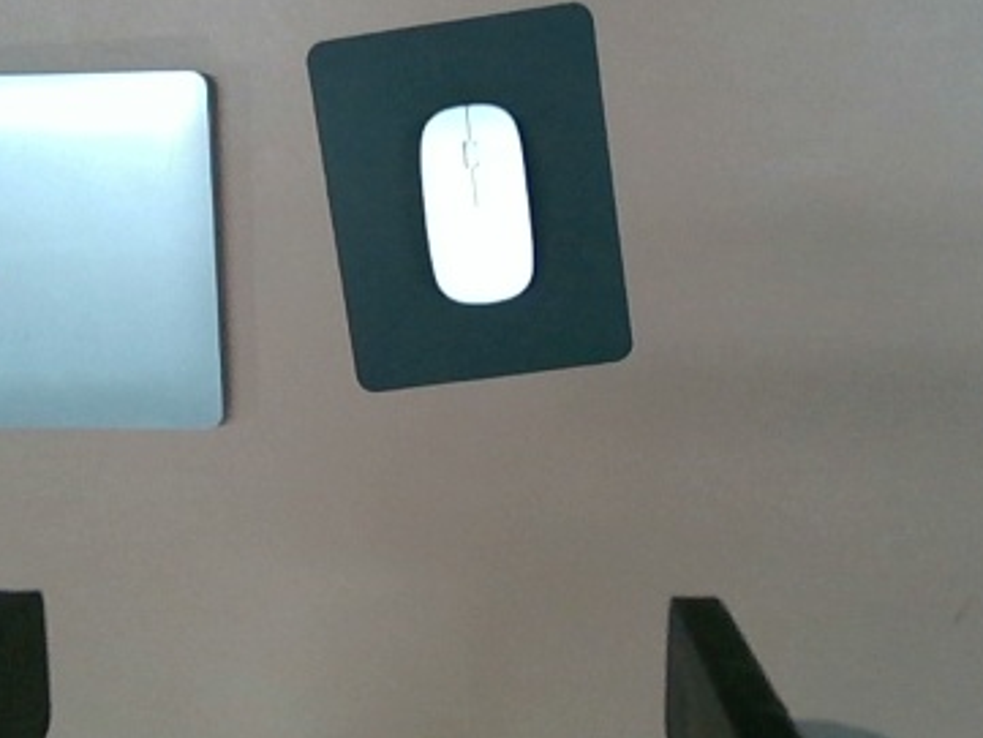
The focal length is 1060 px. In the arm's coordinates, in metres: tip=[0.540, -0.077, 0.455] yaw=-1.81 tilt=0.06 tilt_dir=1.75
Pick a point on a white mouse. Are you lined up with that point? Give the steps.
White mouse: pixel (472, 145)
Going straight down, the gripper lands at: (448, 272)
Offset right in the image ≈ 0.014 m
Offset up in the image ≈ 0.071 m
Image right, in the arm's axes = (cos(yaw), sin(yaw)) = (cos(-1.81), sin(-1.81)) = (-0.237, -0.972)
Image up, in the arm's axes = (-sin(yaw), cos(yaw)) = (0.972, -0.237)
Move = offset right · image right + offset up · image up = 0.014 · (-0.237, -0.972) + 0.071 · (0.972, -0.237) = (0.066, -0.030) m
Goal = tip + move = (0.540, -0.077) + (0.066, -0.030) = (0.606, -0.107) m
Length of the move = √(0.066² + (-0.030)²) = 0.072 m
Lined up (within 0.02 m)? 0.072 ≥ 0.02, so no
